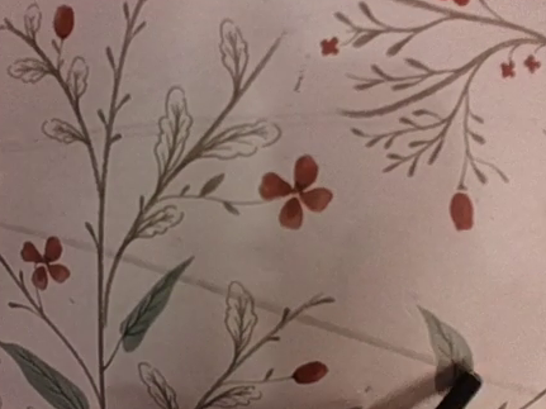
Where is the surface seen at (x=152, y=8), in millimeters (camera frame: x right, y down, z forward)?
(-25, -42, 83)

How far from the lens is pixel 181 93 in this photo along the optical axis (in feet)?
0.281

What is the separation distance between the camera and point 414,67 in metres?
0.082

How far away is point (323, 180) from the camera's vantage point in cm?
8.7

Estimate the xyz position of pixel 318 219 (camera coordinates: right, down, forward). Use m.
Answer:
(0.009, 0.003, 0.089)

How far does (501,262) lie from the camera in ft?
0.289

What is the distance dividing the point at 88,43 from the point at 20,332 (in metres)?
0.076

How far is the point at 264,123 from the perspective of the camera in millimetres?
86

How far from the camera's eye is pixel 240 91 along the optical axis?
0.085 m

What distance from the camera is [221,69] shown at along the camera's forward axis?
0.277 ft

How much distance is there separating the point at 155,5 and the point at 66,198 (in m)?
0.047

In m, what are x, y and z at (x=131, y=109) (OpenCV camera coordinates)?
(-0.030, -0.020, 0.087)

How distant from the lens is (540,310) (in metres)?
0.089

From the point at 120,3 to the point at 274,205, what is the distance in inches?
2.17

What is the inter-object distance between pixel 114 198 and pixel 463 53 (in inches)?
3.18

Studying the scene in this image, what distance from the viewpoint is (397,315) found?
0.091m

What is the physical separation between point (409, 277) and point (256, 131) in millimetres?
45
